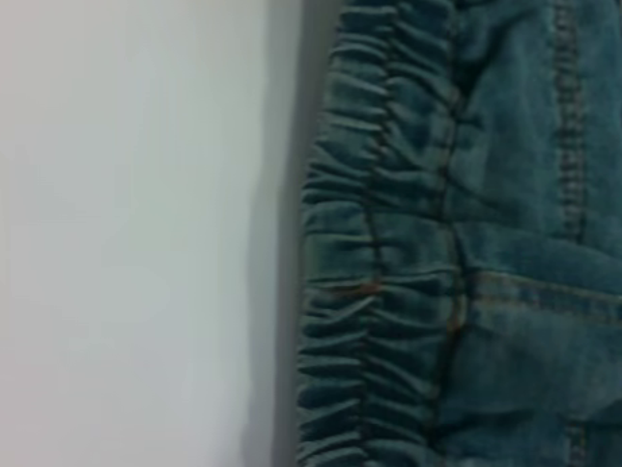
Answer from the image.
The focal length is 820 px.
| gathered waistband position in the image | <382, 312> |
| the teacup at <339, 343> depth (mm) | Not in frame |
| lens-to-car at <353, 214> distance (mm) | Not in frame |
